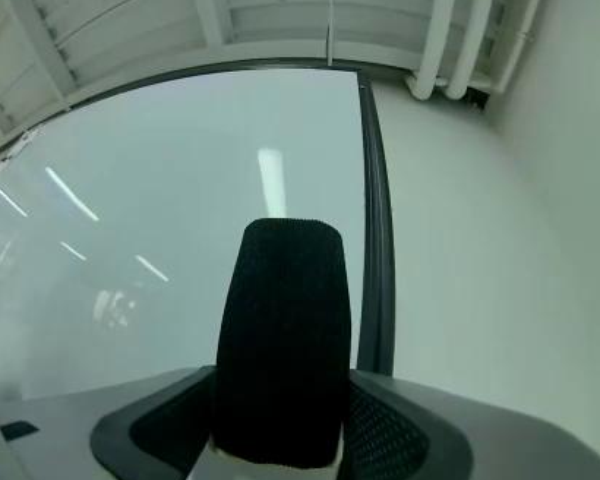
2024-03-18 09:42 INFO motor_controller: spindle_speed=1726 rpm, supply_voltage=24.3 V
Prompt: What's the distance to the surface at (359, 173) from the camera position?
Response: The surface at (359, 173) is at a depth of 0.187 m.

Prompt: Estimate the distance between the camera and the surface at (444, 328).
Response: From the viewpoint of this photo, the surface at (444, 328) is 0.435 m away.

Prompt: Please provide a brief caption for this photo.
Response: Upward view of a glossy board and ceiling

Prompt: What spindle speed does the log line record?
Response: The log line records a spindle speed of 1726 rpm.

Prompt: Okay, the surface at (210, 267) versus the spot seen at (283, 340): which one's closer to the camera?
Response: For the surface at (210, 267) versus the spot seen at (283, 340), closer to the camera is the spot seen at (283, 340).

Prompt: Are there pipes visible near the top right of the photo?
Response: Yes, pale pipes are visible near the top right.

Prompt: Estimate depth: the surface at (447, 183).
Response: From the lens, the surface at (447, 183) is about 0.686 m away.

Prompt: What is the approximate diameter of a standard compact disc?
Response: A standard compact disc is approximately 12 centimetres in diameter.

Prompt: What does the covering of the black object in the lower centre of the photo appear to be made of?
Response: It appears to be made of a soft, fabric-like material such as felt or foam.

